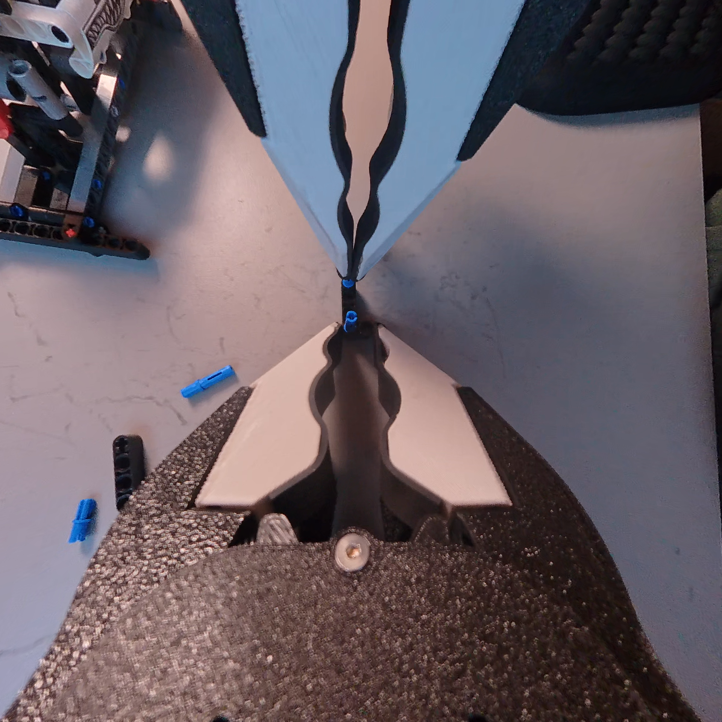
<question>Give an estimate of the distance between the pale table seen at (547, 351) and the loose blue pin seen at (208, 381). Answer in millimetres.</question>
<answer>171mm</answer>
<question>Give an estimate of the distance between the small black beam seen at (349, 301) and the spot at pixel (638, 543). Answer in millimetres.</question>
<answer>180mm</answer>
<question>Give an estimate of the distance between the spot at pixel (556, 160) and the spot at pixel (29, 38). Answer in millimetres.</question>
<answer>258mm</answer>
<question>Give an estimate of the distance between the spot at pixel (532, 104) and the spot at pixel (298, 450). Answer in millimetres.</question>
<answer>254mm</answer>
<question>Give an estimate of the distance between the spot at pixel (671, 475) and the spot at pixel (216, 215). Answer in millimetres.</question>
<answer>270mm</answer>
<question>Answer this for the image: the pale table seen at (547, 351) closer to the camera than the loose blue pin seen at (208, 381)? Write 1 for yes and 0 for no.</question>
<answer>0</answer>
